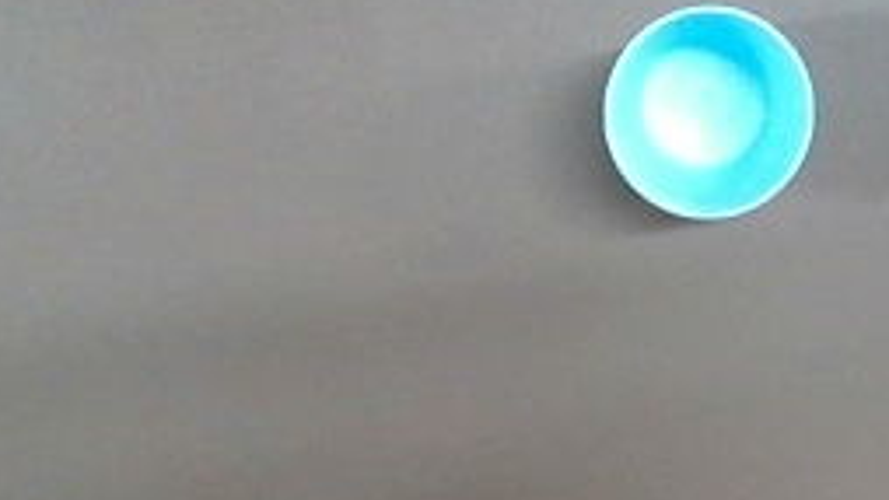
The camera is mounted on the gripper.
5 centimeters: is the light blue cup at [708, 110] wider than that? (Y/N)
Y
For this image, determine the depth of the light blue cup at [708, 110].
54.1 centimeters.
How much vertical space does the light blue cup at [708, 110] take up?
It's 5.5 centimeters tall.
